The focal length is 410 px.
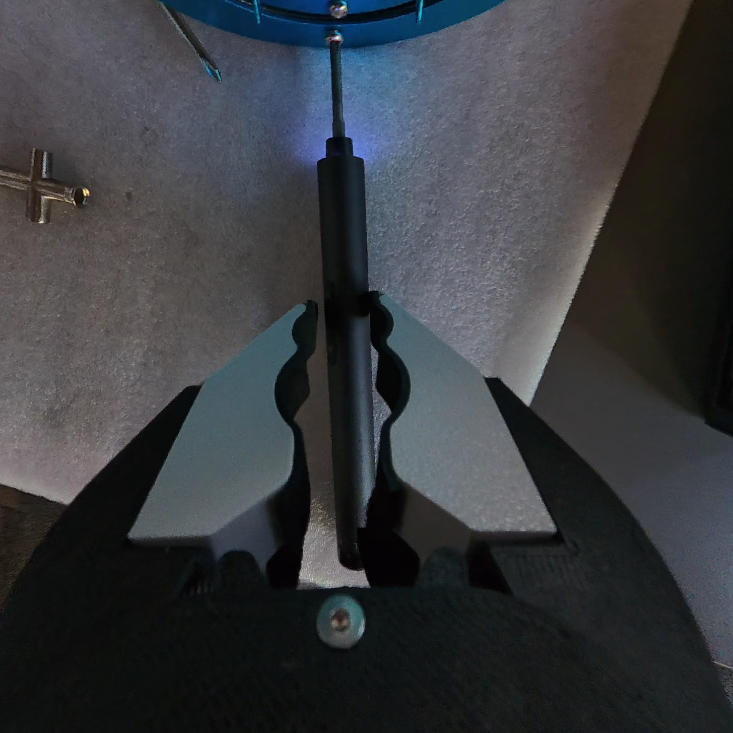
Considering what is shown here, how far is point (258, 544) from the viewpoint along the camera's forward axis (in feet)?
0.235

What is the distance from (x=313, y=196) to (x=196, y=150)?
0.153 feet

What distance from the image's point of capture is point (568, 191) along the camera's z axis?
0.482 feet

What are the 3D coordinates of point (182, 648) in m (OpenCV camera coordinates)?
(-0.022, 0.033, 0.049)

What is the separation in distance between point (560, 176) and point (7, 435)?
24.7 cm

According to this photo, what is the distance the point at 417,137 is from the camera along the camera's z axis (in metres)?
0.141

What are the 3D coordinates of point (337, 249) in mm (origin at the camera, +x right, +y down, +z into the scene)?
(-11, -41, 136)

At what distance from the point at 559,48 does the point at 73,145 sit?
0.587ft

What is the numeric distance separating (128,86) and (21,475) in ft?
0.550

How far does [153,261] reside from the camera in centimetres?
15.1

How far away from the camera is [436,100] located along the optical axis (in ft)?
0.455

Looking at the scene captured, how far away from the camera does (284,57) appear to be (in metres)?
0.134

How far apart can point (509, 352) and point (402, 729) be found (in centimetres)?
13.4

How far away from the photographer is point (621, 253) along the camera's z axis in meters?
0.155

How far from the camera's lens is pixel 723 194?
15.0 cm

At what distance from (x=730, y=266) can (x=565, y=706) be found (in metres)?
0.173

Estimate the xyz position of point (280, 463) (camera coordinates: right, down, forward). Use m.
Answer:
(-0.017, 0.017, 0.076)

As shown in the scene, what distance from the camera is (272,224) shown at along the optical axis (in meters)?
0.148
